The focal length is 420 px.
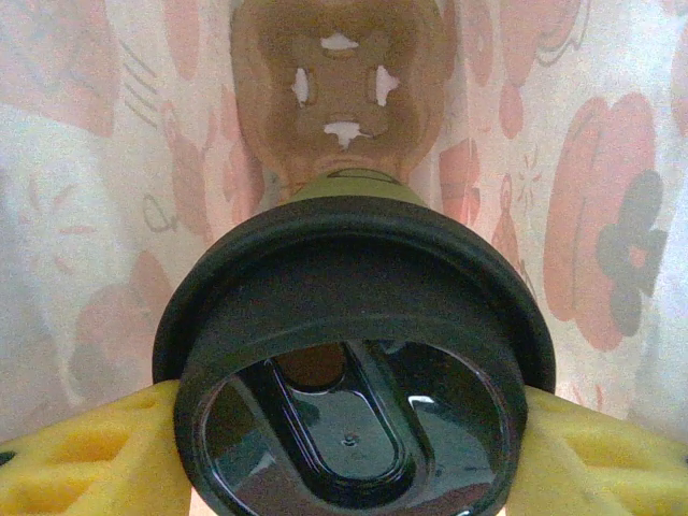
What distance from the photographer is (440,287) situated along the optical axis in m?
0.07

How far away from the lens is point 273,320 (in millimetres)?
68

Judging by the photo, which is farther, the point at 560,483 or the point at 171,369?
the point at 171,369

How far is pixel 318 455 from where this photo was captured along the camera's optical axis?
0.09 m

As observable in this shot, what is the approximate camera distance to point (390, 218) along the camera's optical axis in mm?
77

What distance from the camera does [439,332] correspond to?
67 millimetres

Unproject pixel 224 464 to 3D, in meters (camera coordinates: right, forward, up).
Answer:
(-0.023, 0.080, -0.040)

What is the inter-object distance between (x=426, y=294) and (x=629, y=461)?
0.04 m

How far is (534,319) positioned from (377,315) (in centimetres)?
3.9

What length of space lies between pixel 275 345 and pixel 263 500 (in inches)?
1.60

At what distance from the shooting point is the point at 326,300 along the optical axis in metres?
0.07

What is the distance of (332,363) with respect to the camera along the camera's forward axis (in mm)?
77

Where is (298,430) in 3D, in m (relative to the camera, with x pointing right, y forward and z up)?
(-0.008, 0.082, -0.033)

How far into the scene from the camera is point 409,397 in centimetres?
7.7

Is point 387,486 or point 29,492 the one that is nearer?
point 29,492

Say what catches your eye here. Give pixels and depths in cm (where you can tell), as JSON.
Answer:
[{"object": "brown cardboard tray", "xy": [340, 106]}, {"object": "coffee cup", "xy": [356, 323], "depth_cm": 6.5}]

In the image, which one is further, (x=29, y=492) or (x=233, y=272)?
(x=233, y=272)
